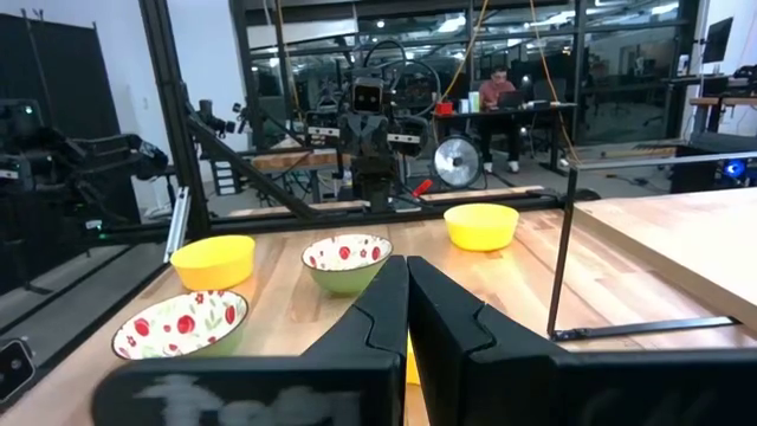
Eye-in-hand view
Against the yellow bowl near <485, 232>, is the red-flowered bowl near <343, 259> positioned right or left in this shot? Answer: left
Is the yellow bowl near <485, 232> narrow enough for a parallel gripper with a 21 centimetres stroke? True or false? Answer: true
